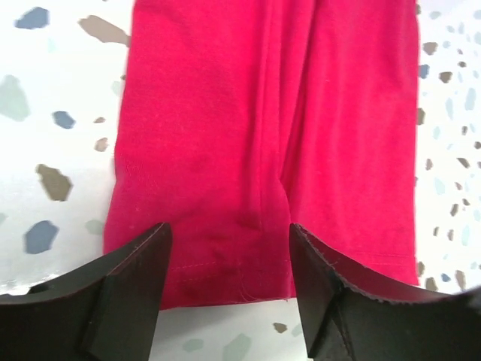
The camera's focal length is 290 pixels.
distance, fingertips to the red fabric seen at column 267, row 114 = 7.7 centimetres.
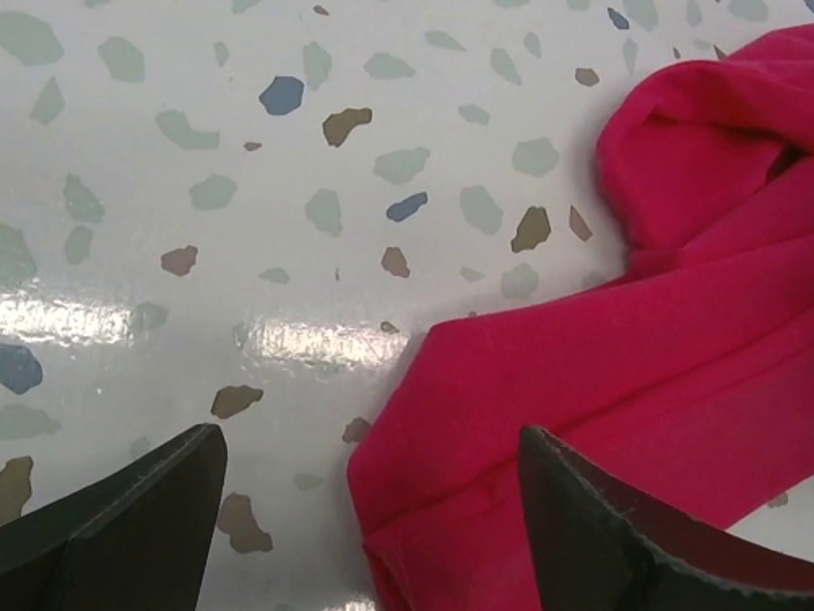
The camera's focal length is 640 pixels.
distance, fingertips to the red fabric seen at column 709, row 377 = 12.0 centimetres.
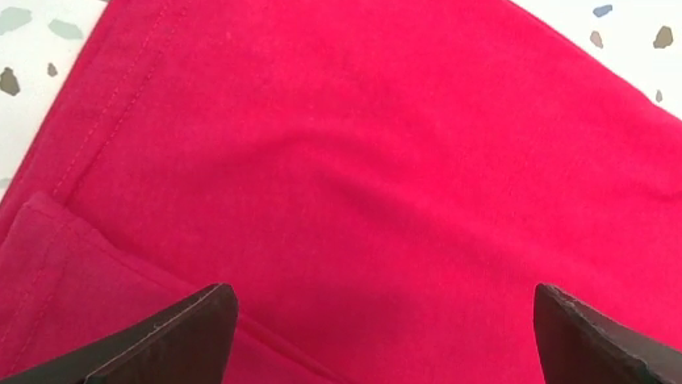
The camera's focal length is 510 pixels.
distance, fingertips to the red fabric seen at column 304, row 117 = 10.4 centimetres.
